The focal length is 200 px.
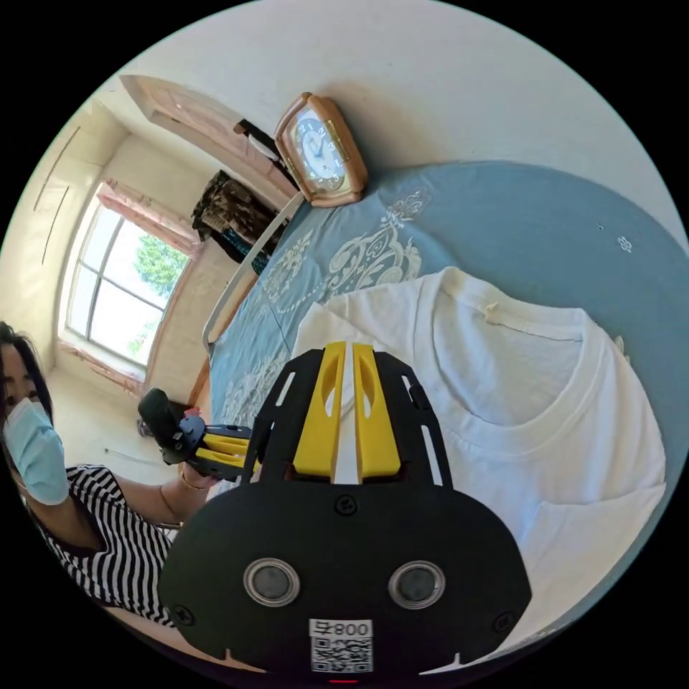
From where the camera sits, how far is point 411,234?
327 millimetres

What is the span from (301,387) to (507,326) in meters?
0.214

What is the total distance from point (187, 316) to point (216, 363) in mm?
2537

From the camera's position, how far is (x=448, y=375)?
0.206m

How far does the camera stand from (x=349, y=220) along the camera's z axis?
0.505 meters

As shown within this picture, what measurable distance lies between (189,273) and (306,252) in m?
2.702

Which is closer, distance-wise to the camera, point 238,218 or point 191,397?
point 238,218

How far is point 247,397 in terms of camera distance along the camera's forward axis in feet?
1.656

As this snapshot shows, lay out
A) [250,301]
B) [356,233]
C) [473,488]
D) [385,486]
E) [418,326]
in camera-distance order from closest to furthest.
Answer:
[385,486], [473,488], [418,326], [356,233], [250,301]

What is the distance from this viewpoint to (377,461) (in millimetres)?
61

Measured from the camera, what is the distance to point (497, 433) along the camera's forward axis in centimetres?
15.1

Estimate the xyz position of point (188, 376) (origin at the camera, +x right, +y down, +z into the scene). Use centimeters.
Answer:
(-281.0, 42.3, 290.9)

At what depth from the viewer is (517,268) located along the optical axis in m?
0.187

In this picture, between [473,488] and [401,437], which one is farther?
[473,488]

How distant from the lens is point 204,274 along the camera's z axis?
229.6 cm

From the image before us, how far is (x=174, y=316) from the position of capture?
235.4 cm

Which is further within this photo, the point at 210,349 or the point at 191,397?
the point at 191,397

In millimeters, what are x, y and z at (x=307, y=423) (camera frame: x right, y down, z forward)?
(-15, 27, 73)

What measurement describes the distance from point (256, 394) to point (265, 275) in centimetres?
55.7

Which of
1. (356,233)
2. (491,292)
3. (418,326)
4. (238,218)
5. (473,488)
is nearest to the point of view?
(473,488)

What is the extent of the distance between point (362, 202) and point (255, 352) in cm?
54.7

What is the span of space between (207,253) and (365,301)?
293.4 centimetres

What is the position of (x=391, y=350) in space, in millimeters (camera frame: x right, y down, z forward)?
(60, -3, 270)
